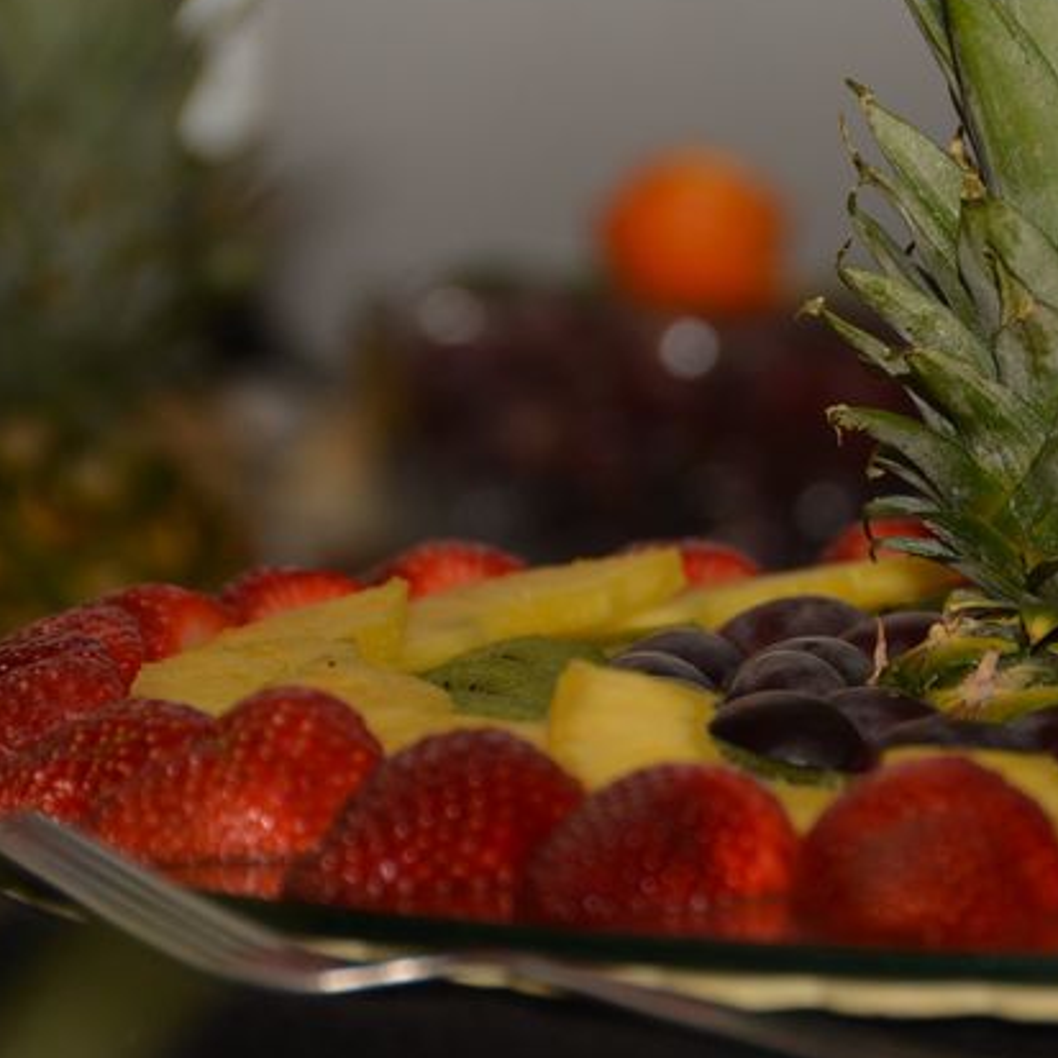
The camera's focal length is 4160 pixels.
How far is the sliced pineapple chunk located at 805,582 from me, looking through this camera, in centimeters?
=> 70.8 centimeters
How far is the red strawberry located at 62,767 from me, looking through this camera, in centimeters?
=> 60.2 centimeters
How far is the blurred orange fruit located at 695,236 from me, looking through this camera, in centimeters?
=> 135.6 centimeters
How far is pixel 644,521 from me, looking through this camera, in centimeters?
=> 120.6 centimeters
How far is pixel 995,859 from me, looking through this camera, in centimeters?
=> 53.4 centimeters
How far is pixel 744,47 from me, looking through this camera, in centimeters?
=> 177.5 centimeters
